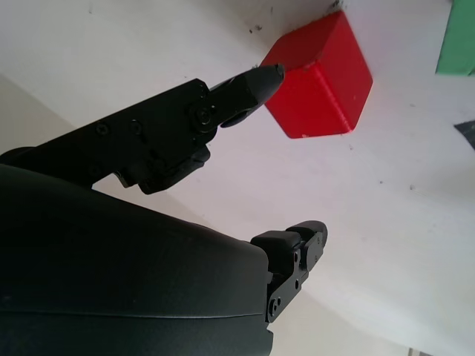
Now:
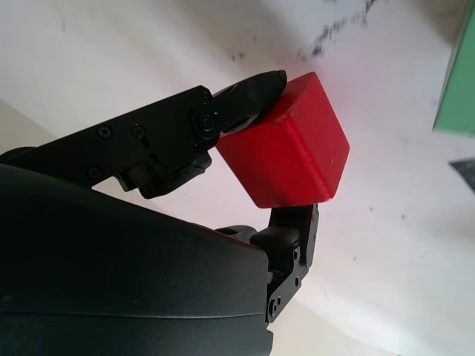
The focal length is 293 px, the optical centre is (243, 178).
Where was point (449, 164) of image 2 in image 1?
[454, 127]
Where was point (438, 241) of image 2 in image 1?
[445, 213]
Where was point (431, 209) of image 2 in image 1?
[438, 178]
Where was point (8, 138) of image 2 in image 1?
[28, 128]
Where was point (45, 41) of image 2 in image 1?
[71, 26]
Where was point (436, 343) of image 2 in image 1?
[445, 331]
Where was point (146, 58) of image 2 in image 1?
[167, 37]
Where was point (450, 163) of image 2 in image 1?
[455, 126]
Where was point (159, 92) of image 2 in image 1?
[178, 72]
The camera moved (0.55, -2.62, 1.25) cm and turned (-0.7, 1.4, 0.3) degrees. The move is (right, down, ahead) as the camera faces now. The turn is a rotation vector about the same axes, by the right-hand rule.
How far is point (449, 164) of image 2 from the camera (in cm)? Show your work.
In image 1: (454, 127)
Lens distortion: small
Corrected for the turn = (454, 127) rotated by (0.7, -1.4, -0.3) degrees = (443, 123)
Disparity in y = 123 − 164 = -41 px
Pixels from centre = 123 − 178 = -55 px
Depth = (focal length × move down − pixels from centre × move ahead) / disparity = (293 × (-2.62) − (-55) × 1.25) / (-41) = (-767.66 − (-68.75)) / (-41) = -698.91 / (-41) = 17.0 cm
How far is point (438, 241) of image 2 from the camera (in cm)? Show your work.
In image 1: (445, 213)
Lens distortion: small
Corrected for the turn = (445, 213) rotated by (0.7, -1.4, -0.3) degrees = (435, 208)
Disparity in y = 208 − 241 = -33 px
Pixels from centre = 208 − 178 = 30 px
Depth = (focal length × move down − pixels from centre × move ahead) / disparity = (293 × (-2.62) − 30 × 1.25) / (-33) = (-767.66 − 37.5) / (-33) = -805.16 / (-33) = 24.4 cm
